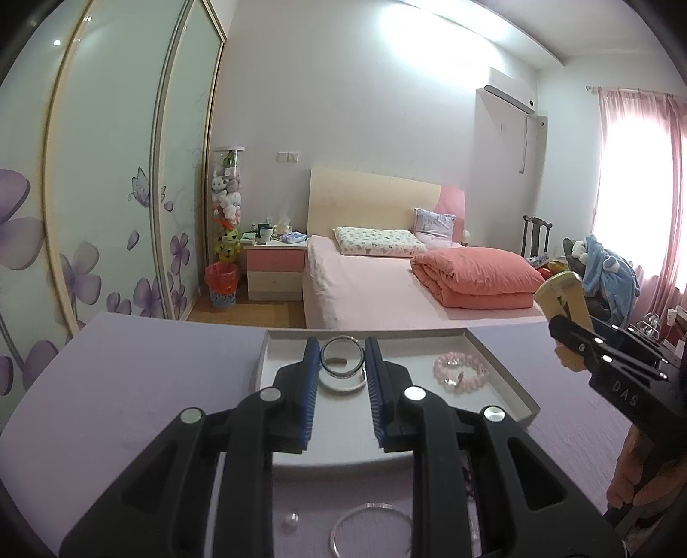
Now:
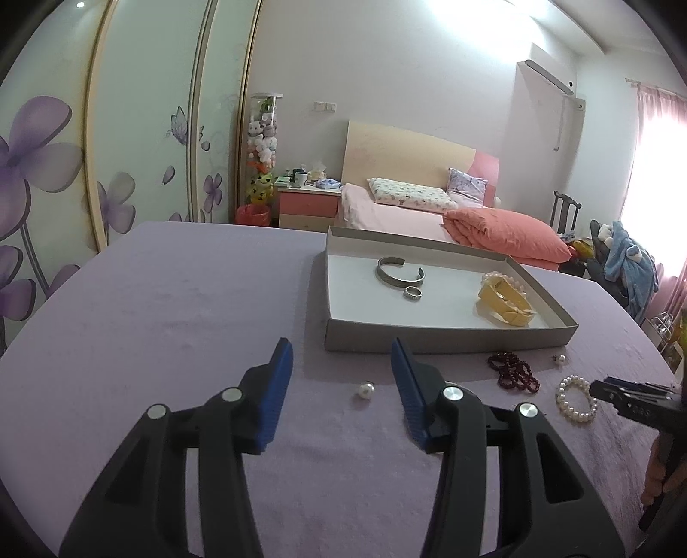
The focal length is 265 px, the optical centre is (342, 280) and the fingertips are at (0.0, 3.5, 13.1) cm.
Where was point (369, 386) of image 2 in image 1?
[294, 517]
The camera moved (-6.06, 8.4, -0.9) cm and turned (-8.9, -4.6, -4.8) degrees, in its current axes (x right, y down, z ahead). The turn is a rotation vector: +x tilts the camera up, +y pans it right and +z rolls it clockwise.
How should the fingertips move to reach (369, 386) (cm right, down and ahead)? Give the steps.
In image 1: (294, 517)
Lens distortion: too large to triangulate
Depth ≈ 18.5 cm
Right of the camera ≈ 2.0 cm
Down from the camera ≈ 7.9 cm
From the fingertips = (right, down, depth) - fingertips = (2.0, 7.9, 18.5) - (0.0, 3.5, 13.1) = (2.0, 4.4, 5.4) cm
Between the fingers? no
